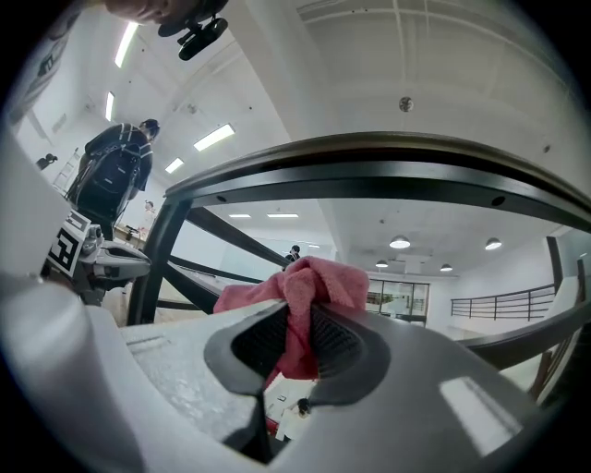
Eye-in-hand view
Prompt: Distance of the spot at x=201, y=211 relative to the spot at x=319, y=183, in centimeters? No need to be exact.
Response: ~54 centimeters

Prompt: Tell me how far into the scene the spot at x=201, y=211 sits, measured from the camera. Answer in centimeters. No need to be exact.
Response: The spot at x=201, y=211 sits about 49 centimeters away.

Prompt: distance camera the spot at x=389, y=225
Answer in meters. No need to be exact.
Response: Approximately 3.45 meters.

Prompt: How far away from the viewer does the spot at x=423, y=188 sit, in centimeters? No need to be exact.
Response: 13 centimeters or so.

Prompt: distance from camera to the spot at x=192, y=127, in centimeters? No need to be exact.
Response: I'd estimate 235 centimeters.

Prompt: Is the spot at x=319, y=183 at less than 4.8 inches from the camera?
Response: No

